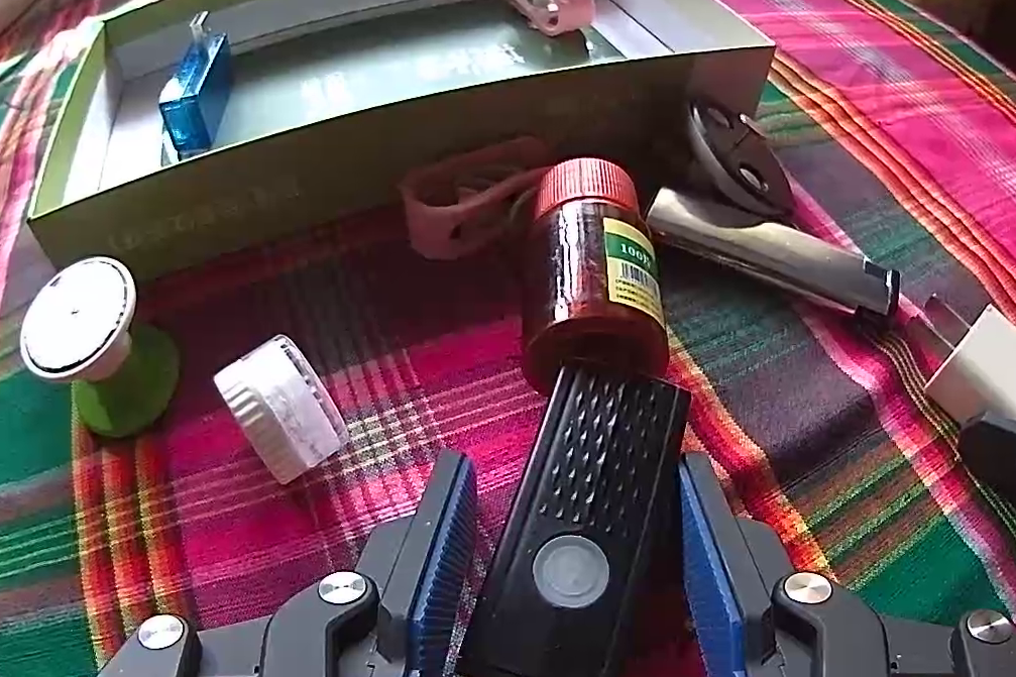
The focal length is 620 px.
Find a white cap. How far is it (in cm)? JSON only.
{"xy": [280, 409], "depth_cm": 10.9}
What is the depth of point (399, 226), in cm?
17.4
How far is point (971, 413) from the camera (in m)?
0.139
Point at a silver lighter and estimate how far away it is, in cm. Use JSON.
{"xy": [773, 255], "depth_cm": 16.6}
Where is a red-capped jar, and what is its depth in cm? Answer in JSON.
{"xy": [593, 270], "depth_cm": 12.8}
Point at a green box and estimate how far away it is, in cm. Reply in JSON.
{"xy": [188, 215], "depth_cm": 14.3}
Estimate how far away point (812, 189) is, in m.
0.202
